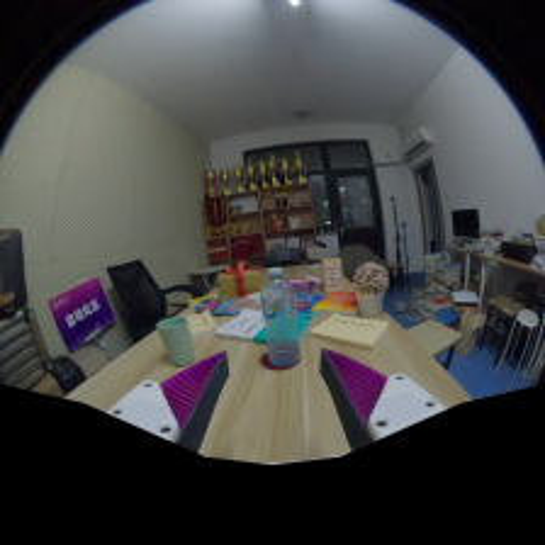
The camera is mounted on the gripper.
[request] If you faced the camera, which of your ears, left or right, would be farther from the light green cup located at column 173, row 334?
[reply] left
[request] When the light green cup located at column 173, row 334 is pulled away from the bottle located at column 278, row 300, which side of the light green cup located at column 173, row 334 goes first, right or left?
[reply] left
